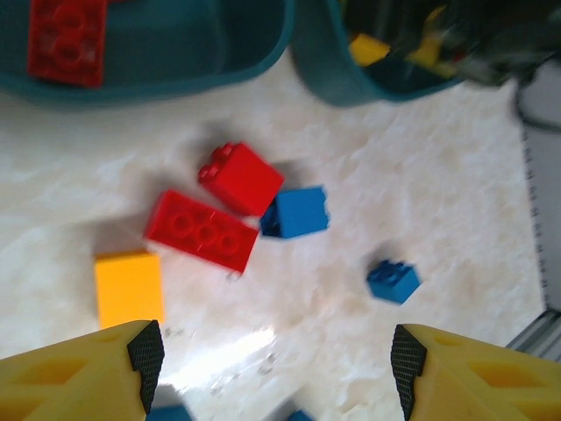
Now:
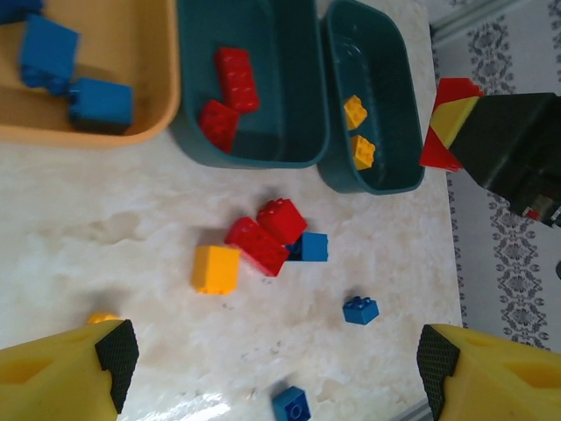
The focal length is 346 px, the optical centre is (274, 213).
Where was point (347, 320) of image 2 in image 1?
[375, 295]
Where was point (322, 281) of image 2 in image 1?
[328, 251]
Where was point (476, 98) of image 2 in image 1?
out of view
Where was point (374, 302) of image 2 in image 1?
[411, 267]
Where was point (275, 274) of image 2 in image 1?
[241, 269]
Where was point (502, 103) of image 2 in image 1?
moved
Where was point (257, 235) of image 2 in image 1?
[194, 216]
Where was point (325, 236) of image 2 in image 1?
[319, 189]
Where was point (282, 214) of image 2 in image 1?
[233, 172]
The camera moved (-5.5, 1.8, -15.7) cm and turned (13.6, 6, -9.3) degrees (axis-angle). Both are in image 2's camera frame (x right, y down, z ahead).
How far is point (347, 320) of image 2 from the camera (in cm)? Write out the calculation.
In image 1: (375, 295)
Lens distortion: small
Corrected for the turn = (375, 295) rotated by (-13.6, -6, 9.3) degrees = (322, 399)
Disparity in y = 399 - 320 = 79 px
Pixels from centre = 399 - 213 = 186 px
Depth = (focal length · move down - pixels from centre · move ahead) / disparity = (346 · 1.8 - 186 · (-15.7)) / 79 = (622.8 - (-2920.2)) / 79 = 3543 / 79 = 44.8 cm
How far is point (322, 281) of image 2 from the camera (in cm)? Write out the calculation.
In image 1: (328, 251)
Lens distortion: small
Corrected for the turn = (328, 251) rotated by (-13.6, -6, 9.3) degrees = (279, 343)
Disparity in y = 343 - 281 = 62 px
Pixels from centre = 343 - 213 = 130 px
Depth = (focal length · move down - pixels from centre · move ahead) / disparity = (346 · 1.8 - 130 · (-15.7)) / 62 = (622.8 - (-2041)) / 62 = 2663.8 / 62 = 43.0 cm
